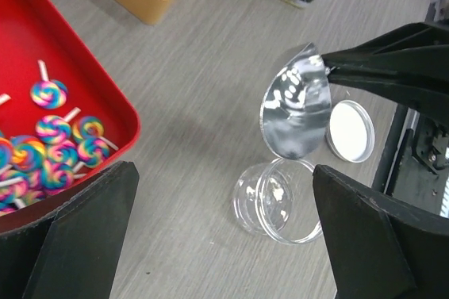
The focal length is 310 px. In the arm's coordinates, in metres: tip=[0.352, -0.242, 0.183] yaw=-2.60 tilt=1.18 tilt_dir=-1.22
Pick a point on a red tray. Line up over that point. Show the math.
Red tray: at (20, 28)
Spot straight below the gripper: (150, 191)
Offset right in the picture: about -0.122 m
Offset up in the picture: about 0.132 m
Picture right, in the arm's axes = (cos(yaw), sin(yaw)) = (cos(-2.60), sin(-2.60)) = (-0.857, -0.516)
Picture up, in the arm's axes = (-sin(yaw), cos(yaw)) = (0.516, -0.857)
Move = offset right * picture right + offset up * picture up = -0.122 * (-0.857, -0.516) + 0.132 * (0.516, -0.857) = (0.173, -0.050) m
New position = tip + move = (0.352, -0.242) + (0.173, -0.050) = (0.525, -0.292) m
Length of the move = sqrt(0.173^2 + (-0.050)^2) = 0.180 m
Lined up to begin with (within 0.02 m)? 0.180 >= 0.02, so no
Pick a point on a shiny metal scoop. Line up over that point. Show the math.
Shiny metal scoop: at (295, 113)
Spot straight below the gripper: (150, 191)
Offset right in the picture: about 0.072 m
Offset up in the picture: about 0.049 m
Picture right, in the arm's axes = (cos(yaw), sin(yaw)) = (cos(-2.60), sin(-2.60)) = (-0.857, -0.516)
Picture up, in the arm's axes = (-sin(yaw), cos(yaw)) = (0.516, -0.857)
Move = offset right * picture right + offset up * picture up = 0.072 * (-0.857, -0.516) + 0.049 * (0.516, -0.857) = (-0.036, -0.079) m
New position = tip + move = (0.352, -0.242) + (-0.036, -0.079) = (0.316, -0.321) m
Length of the move = sqrt((-0.036)^2 + (-0.079)^2) = 0.087 m
Lined up to begin with (within 0.02 m)? 0.087 >= 0.02, so no
